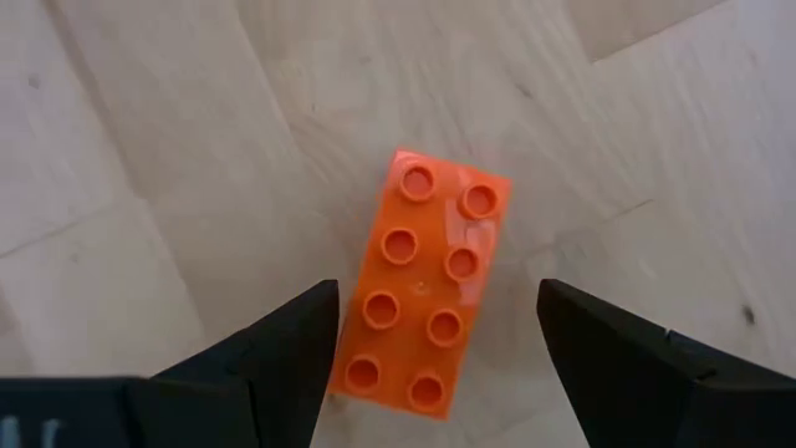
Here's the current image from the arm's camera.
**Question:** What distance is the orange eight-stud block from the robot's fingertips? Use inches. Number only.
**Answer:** 0.6

